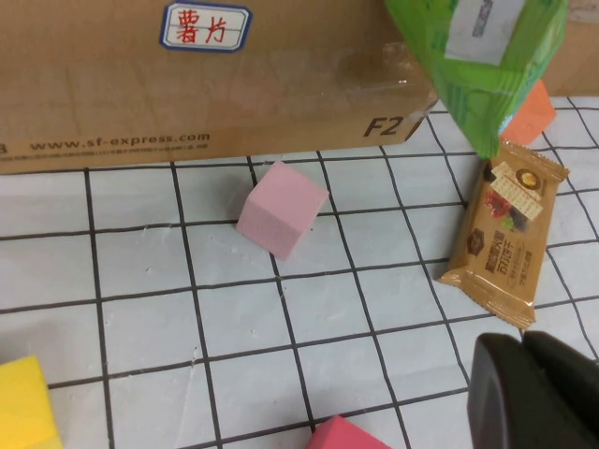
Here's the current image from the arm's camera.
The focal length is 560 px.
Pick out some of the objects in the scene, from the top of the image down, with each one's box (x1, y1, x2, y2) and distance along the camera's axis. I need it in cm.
green plastic bag: [386, 0, 567, 158]; 20.3 cm
cardboard box: [0, 0, 436, 173]; 26.5 cm
cardboard box: [543, 21, 599, 96]; 45.3 cm
orange cube: [502, 80, 557, 146]; 41.3 cm
brown snack packet: [439, 141, 569, 328]; 35.7 cm
pink cube: [237, 162, 329, 260]; 31.1 cm

